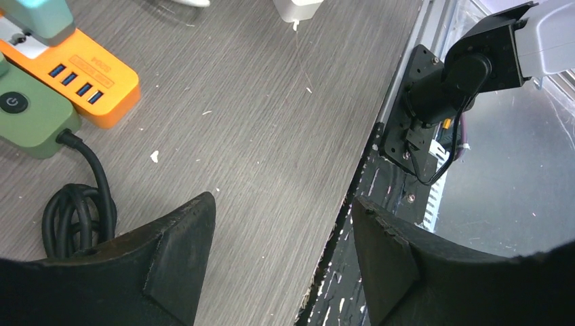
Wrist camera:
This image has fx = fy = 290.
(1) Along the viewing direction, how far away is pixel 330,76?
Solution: 36.2 centimetres
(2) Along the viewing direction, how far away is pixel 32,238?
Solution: 21.4 centimetres
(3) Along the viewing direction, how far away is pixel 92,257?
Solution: 6.9 centimetres
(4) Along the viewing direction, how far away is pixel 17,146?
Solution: 20.0 centimetres
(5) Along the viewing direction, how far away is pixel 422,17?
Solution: 46.7 centimetres
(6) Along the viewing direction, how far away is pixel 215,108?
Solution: 29.3 centimetres
